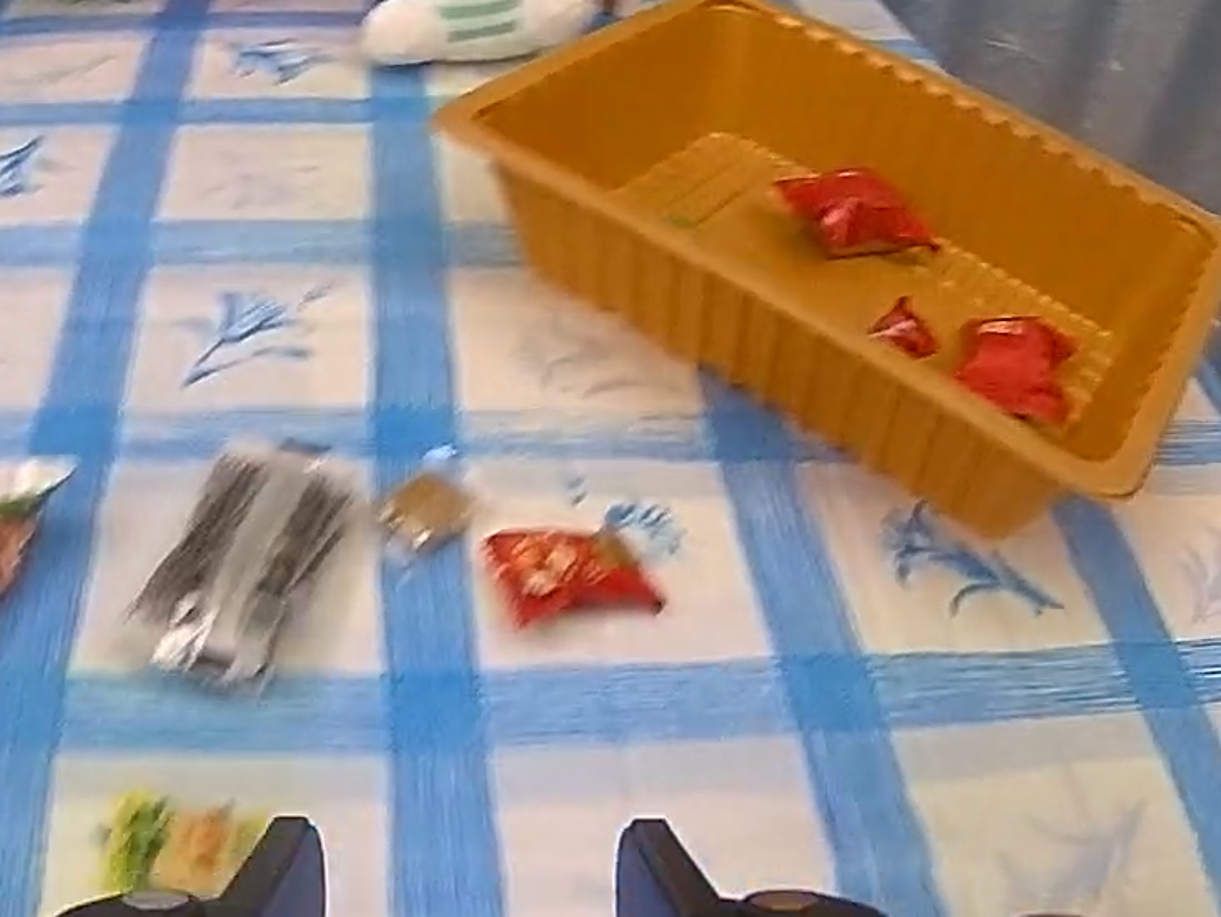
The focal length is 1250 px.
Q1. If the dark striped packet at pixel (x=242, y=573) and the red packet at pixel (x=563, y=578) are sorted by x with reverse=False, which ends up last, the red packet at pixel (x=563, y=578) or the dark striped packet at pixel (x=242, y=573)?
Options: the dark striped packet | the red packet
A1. the red packet

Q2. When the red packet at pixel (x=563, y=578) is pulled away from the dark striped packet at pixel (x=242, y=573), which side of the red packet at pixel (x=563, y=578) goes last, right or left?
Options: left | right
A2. left

